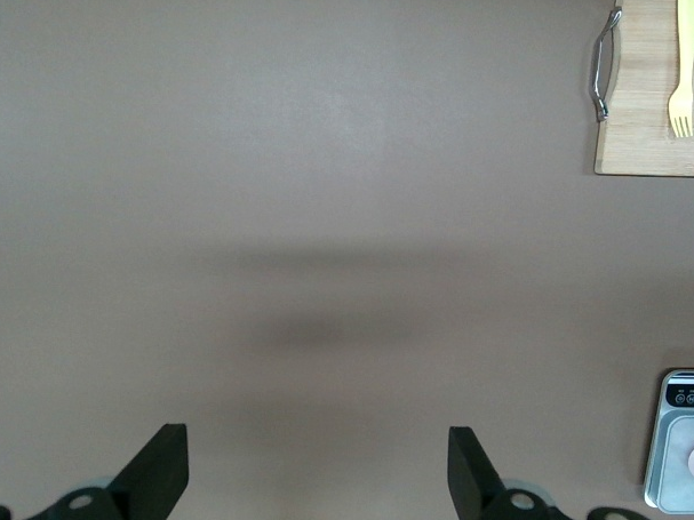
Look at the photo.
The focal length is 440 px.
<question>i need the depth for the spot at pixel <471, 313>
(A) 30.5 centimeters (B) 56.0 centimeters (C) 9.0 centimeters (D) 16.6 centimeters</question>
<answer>B</answer>
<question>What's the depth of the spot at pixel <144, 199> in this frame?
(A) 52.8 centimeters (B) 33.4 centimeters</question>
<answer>A</answer>
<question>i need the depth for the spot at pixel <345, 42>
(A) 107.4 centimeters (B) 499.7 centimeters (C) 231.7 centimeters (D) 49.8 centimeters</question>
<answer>D</answer>
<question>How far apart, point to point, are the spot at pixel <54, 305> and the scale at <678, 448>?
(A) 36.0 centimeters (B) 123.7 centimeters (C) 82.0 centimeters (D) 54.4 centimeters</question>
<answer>C</answer>
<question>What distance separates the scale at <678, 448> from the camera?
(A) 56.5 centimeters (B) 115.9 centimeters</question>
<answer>A</answer>
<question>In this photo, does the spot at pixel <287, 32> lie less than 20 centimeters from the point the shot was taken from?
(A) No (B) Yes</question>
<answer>A</answer>
